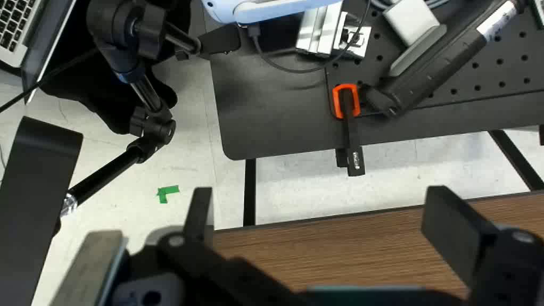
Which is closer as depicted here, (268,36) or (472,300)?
(472,300)

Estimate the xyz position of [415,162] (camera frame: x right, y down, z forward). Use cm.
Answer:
(45.6, 3.1, 125.9)

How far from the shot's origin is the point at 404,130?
1.603 ft

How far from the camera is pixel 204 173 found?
1.317m

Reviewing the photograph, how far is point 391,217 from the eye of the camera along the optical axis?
1.643 ft

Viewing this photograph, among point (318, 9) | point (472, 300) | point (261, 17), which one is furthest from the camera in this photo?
point (318, 9)

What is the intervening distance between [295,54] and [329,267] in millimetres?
278

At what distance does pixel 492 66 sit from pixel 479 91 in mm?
31

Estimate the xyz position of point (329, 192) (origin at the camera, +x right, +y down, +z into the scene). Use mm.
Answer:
(189, 130, 1293)

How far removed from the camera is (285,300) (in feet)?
0.265

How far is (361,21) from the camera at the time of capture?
459mm

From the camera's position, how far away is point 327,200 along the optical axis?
1.297 metres

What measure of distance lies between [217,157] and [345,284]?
0.854 metres

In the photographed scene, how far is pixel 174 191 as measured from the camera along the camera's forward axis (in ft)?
4.375

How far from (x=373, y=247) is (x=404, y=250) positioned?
3.9 centimetres

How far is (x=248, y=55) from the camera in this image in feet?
1.631

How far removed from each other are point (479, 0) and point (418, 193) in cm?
93.4

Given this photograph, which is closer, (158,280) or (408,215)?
(158,280)

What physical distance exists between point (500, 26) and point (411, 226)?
0.247 m

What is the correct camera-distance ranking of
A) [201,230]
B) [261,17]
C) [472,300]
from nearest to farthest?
[472,300] → [201,230] → [261,17]

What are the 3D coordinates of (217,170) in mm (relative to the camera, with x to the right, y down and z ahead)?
(-185, 58, 1312)

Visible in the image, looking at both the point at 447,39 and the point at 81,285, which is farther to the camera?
the point at 447,39

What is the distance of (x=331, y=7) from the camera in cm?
43.2
